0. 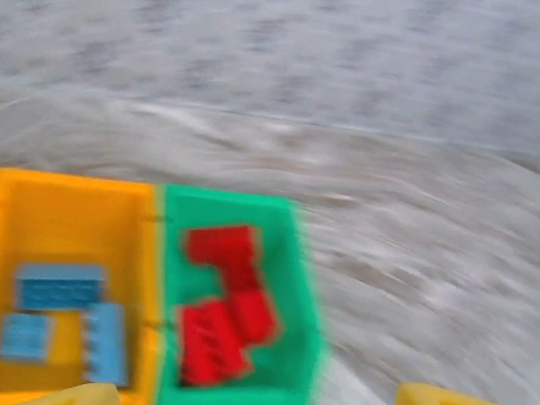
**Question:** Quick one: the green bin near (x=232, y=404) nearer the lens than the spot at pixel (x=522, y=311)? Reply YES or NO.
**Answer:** YES.

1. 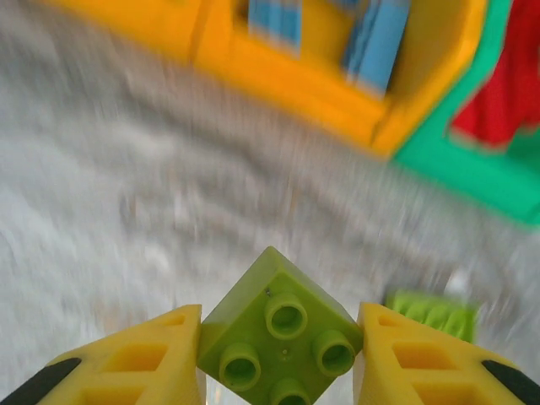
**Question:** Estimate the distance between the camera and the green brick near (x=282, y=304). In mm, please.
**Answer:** 74

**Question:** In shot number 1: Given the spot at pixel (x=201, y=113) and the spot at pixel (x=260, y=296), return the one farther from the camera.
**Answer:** spot at pixel (x=201, y=113)

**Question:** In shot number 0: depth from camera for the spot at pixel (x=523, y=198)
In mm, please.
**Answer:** 694

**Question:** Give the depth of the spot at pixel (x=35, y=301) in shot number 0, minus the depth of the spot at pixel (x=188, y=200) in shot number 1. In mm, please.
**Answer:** 175

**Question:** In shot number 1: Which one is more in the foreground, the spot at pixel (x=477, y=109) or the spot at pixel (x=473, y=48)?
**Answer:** spot at pixel (x=473, y=48)

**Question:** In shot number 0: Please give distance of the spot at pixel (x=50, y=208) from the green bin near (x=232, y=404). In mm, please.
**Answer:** 211

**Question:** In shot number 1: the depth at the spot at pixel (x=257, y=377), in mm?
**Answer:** 73

